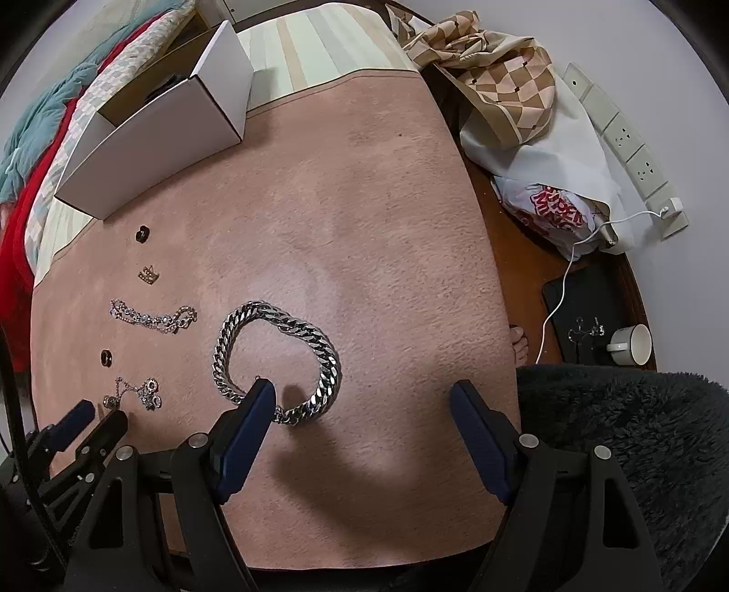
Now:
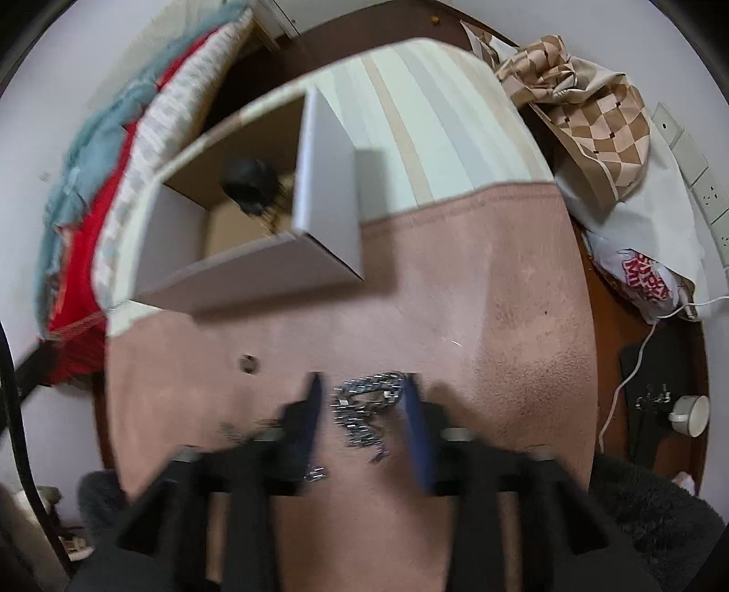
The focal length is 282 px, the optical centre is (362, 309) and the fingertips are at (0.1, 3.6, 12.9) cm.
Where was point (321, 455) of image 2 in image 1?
[193, 295]
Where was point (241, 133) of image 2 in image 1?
[166, 59]
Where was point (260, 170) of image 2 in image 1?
[175, 78]
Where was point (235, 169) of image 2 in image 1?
[157, 85]
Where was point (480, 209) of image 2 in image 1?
[344, 83]
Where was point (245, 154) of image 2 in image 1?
[167, 79]
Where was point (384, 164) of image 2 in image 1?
[274, 75]
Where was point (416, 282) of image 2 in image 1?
[285, 133]
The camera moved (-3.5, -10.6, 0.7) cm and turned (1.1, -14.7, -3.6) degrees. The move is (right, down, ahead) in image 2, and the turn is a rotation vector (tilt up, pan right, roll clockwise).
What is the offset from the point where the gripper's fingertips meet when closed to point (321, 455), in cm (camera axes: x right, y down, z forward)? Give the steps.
In image 1: (193, 295)
Lens distortion: too large to triangulate
Depth by eye ≈ 16.4 cm
Right of the camera ≈ -2.7 cm
Down from the camera ≈ 9.5 cm
Offset = (right, down, depth) − fingertips = (-2.7, 9.5, 16.4) − (0.1, 3.6, 12.9) = (-2.8, 5.9, 3.5) cm
Between the fingers? no
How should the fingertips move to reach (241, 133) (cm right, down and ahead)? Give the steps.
In image 1: (166, 59)
Lens distortion: too large to triangulate
Depth by eye ≈ 16.9 cm
Right of the camera ≈ -9.3 cm
Down from the camera ≈ -13.5 cm
Offset = (right, down, depth) − fingertips = (-9.3, -13.5, 16.9) − (0.1, 3.6, 12.9) = (-9.4, -17.1, 4.0) cm
Between the fingers? no
